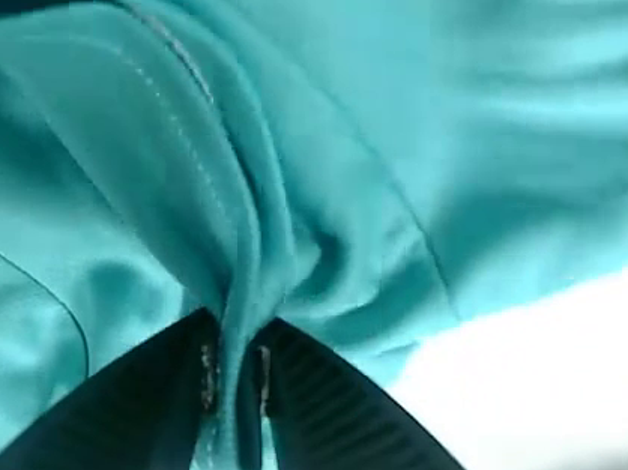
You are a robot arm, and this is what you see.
Is the spot at pixel (x=359, y=274) nearer to the camera than the spot at pixel (x=30, y=3), or the other way round? the spot at pixel (x=30, y=3)
Is the spot at pixel (x=595, y=171) nearer to the camera than the spot at pixel (x=307, y=370), or the other way round? the spot at pixel (x=307, y=370)
Is the spot at pixel (x=407, y=245) nearer to the camera than the spot at pixel (x=175, y=54), or the other way round? the spot at pixel (x=175, y=54)
how far between the spot at pixel (x=307, y=370) and the spot at pixel (x=359, y=274)
Answer in centimeters. A rough figure will do. around 3 cm
The spot at pixel (x=577, y=53) is how far from the camera? Answer in centimeters. A rough figure will do. around 13 cm
I'd like to know the distance between the spot at pixel (x=175, y=54) and the spot at pixel (x=407, y=245). Answer in centimeters. A rough figure will do. around 6 cm
